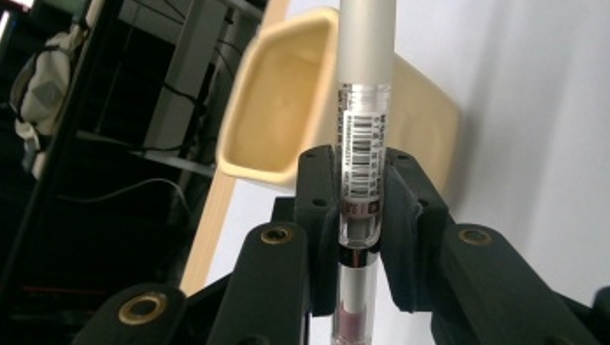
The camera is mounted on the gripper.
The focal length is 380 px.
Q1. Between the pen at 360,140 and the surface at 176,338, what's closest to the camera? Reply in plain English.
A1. The surface at 176,338 sits closer.

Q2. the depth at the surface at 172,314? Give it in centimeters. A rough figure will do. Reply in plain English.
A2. It's 6 cm away.

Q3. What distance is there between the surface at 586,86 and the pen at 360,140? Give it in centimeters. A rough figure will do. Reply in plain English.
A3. ~16 cm

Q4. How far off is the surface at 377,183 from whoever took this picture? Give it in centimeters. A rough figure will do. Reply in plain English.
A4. 10 cm from the camera.

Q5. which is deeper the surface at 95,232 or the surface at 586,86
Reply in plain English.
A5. The surface at 95,232, by depth.

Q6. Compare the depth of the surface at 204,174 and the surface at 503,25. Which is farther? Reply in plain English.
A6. Farther: the surface at 204,174

